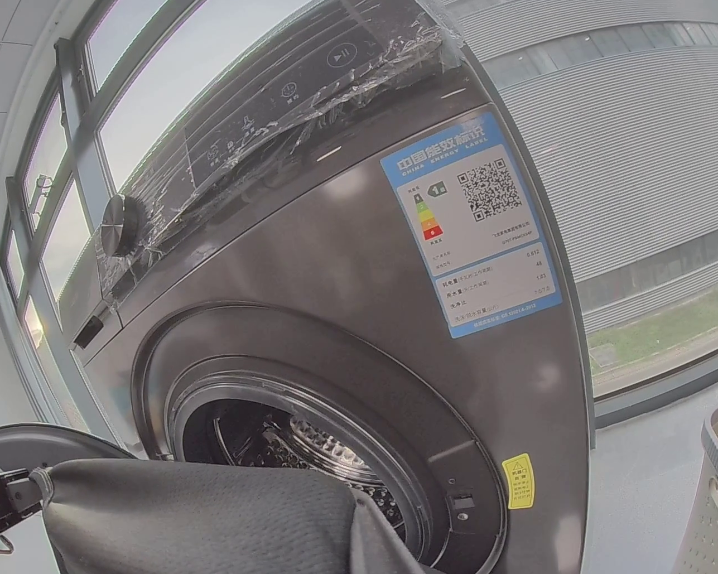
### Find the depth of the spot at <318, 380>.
About 20.9 cm.

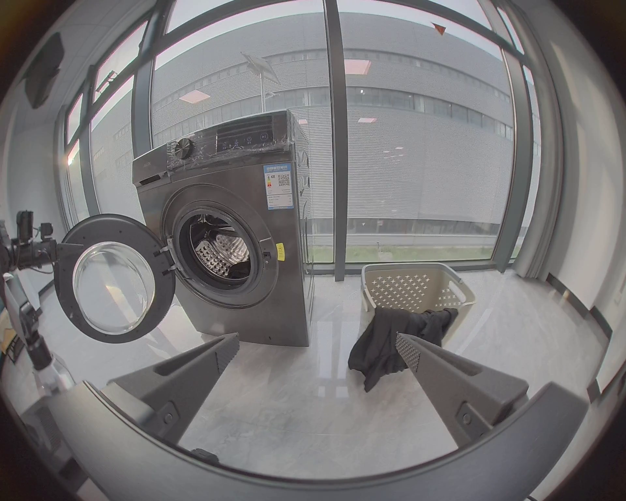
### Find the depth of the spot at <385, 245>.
About 113.3 cm.

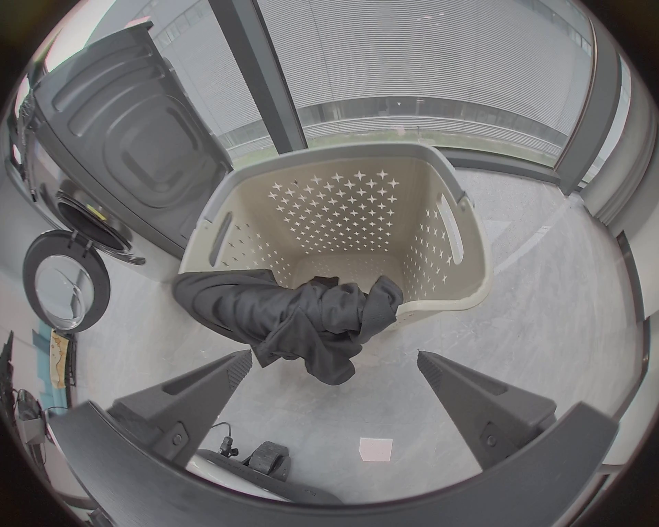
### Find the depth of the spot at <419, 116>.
About 54.4 cm.

